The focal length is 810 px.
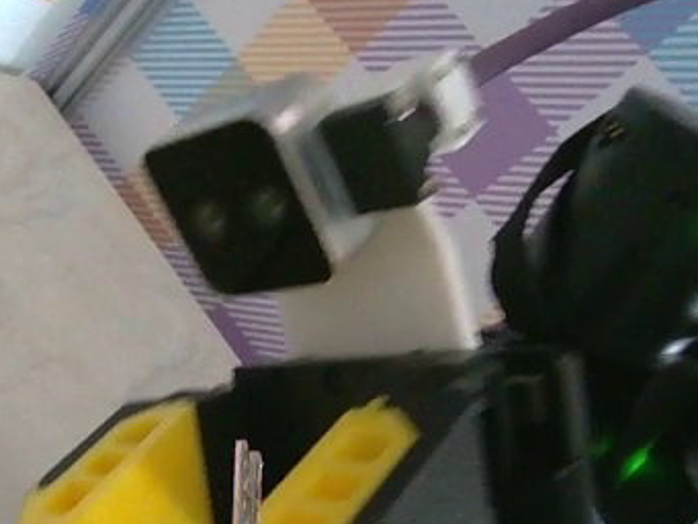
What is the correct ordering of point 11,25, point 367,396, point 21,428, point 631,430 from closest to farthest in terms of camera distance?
point 367,396 < point 631,430 < point 21,428 < point 11,25

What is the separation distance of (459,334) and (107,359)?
457mm

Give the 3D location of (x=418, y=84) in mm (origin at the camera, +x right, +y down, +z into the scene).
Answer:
(14, -38, 181)

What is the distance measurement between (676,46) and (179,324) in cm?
47.2

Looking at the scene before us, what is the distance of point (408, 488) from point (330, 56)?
713 mm

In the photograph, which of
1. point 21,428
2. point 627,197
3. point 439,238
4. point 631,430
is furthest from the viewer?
point 21,428

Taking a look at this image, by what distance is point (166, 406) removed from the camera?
0.18 meters

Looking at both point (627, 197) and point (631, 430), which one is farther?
point (631, 430)

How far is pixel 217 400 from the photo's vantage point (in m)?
0.19

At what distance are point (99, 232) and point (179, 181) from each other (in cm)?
56.3

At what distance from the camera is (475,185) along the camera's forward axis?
30.01 inches

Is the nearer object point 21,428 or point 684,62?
point 21,428

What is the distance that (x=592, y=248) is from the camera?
0.22 m

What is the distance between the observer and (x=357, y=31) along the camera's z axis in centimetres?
79.1

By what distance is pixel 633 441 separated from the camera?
241 millimetres

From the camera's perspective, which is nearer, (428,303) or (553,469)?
(553,469)

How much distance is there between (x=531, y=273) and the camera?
0.765 feet

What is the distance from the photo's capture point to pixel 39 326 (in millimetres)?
554

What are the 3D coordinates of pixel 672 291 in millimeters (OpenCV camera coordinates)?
(81, 8, 215)

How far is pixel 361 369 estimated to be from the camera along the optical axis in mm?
176

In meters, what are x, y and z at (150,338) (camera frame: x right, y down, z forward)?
(-0.167, 0.064, 0.660)

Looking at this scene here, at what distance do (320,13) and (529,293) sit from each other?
62.5 cm

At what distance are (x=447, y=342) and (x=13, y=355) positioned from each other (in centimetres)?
40.7
